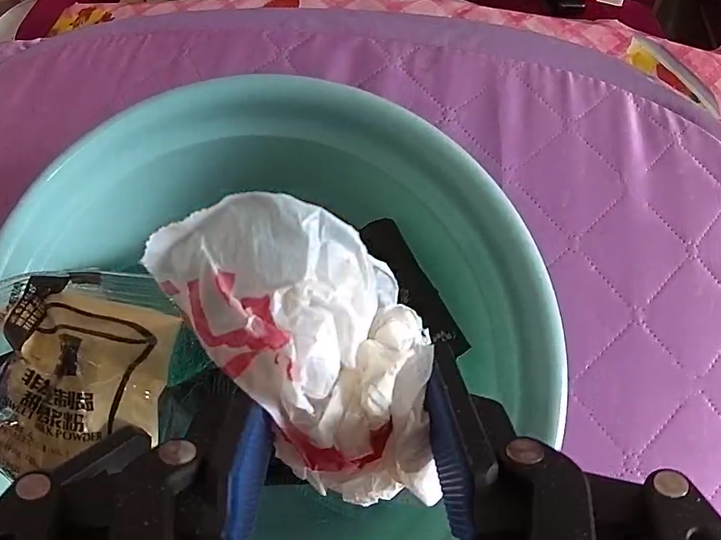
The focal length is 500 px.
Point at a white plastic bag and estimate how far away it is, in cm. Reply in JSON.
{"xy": [278, 284], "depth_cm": 9.0}
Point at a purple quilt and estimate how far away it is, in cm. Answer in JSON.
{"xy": [689, 280], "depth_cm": 25.1}
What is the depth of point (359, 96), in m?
0.215
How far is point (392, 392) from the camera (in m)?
0.095
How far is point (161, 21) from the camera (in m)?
0.378
